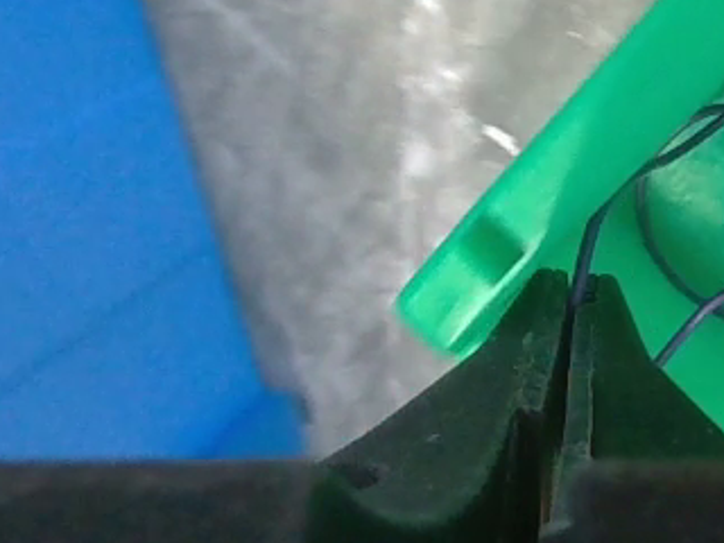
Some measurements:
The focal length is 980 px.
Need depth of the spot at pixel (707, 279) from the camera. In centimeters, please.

roughly 18.3 cm

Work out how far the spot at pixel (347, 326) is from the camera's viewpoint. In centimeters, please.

roughly 23.7 cm

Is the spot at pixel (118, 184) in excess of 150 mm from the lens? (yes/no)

yes

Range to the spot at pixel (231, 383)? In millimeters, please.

roughly 246 mm

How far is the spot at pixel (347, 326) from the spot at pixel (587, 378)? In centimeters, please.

roughly 14.3 cm

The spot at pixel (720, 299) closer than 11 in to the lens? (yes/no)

yes

